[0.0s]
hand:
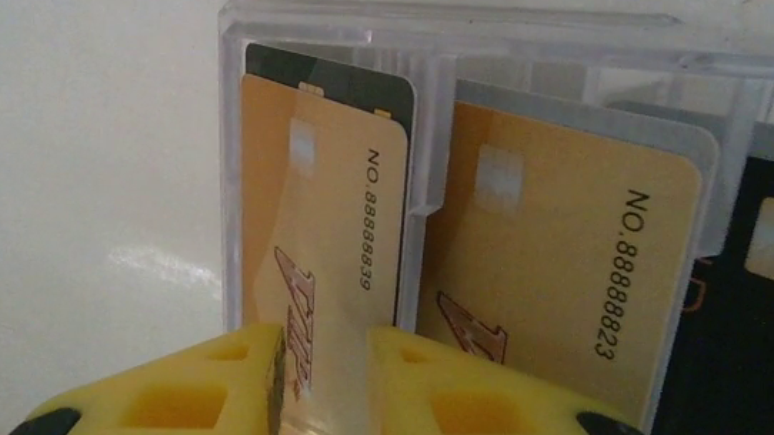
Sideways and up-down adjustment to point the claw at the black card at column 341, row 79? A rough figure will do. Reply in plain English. That's 0.00 meters right and 0.04 meters up.
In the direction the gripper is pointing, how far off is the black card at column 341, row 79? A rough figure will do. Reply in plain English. Approx. 0.02 meters.
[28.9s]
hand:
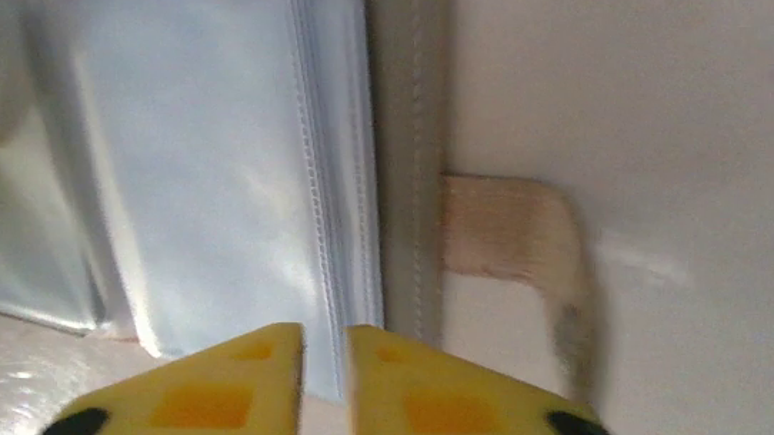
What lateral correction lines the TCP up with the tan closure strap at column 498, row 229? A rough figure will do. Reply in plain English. Roughly 0.03 meters right.
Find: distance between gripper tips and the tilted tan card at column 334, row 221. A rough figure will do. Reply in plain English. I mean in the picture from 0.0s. 0.02 meters from the fingertips.
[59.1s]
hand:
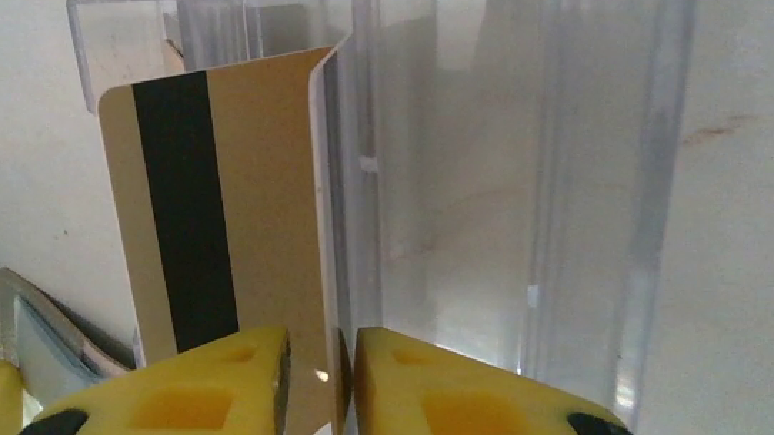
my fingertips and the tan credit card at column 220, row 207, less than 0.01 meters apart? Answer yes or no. no
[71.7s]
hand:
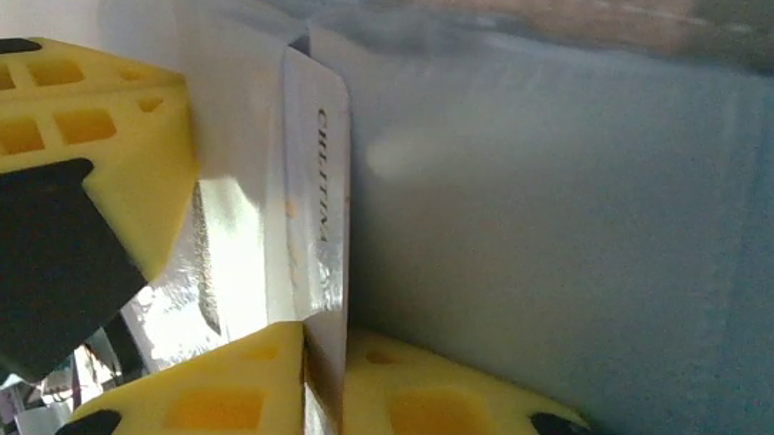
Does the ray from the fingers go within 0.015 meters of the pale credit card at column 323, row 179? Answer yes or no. no
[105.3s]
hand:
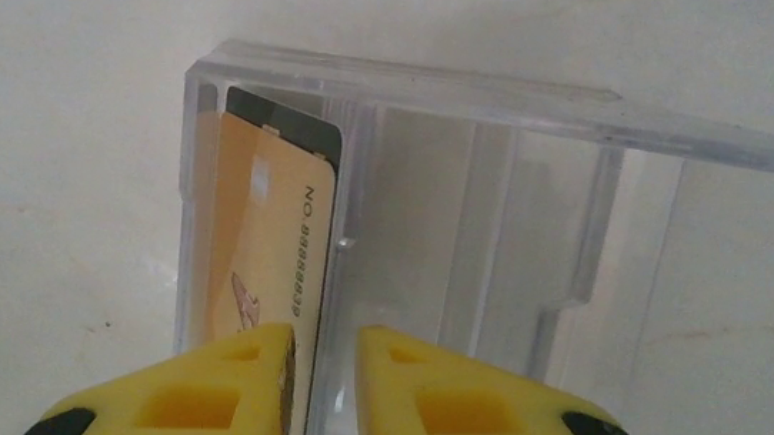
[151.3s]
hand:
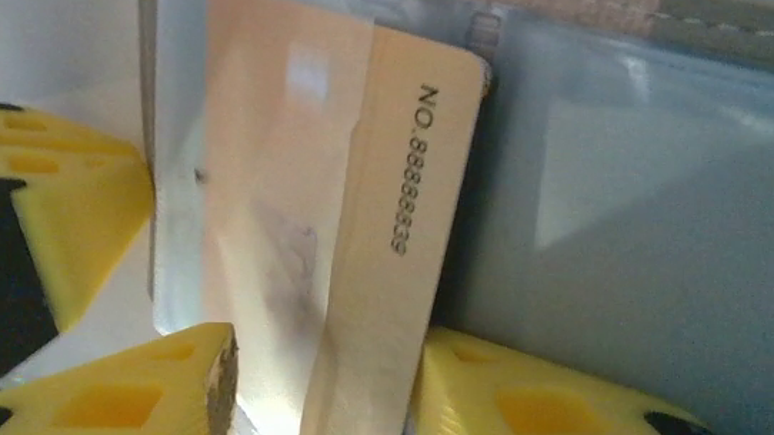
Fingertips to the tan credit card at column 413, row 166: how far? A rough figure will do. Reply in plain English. Around 0.04 meters, I'd say.
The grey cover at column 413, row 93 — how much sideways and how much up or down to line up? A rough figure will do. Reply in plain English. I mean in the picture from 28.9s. Go 0.02 meters right and 0.04 meters up.
